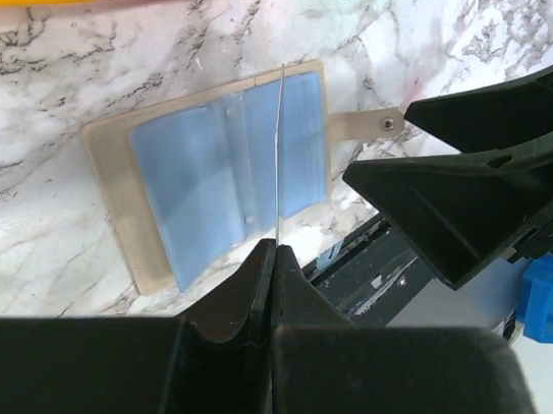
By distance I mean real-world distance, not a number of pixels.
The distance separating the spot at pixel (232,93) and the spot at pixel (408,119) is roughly 12.5 cm.
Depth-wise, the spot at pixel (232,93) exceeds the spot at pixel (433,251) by 3.7 cm.
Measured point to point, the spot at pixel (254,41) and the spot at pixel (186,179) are 9.0 cm apart.
